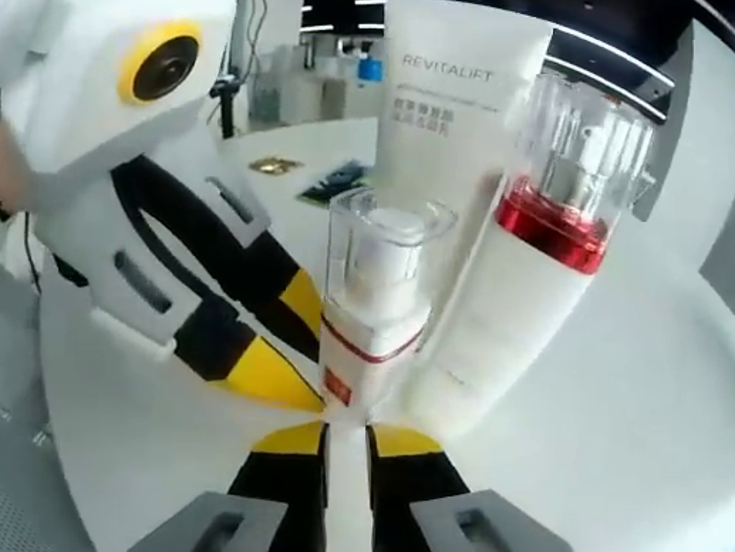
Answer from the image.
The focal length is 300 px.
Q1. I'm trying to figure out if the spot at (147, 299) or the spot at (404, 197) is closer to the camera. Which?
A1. the spot at (147, 299)

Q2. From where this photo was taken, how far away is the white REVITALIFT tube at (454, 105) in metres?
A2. 0.087m

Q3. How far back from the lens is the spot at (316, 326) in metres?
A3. 0.126m

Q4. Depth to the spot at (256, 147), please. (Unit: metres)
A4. 0.489m

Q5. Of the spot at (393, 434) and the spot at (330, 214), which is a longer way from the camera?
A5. the spot at (330, 214)

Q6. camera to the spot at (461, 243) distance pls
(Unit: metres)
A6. 0.109m

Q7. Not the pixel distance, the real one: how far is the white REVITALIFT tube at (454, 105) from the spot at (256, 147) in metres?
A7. 0.497m

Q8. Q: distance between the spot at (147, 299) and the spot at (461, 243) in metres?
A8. 0.111m

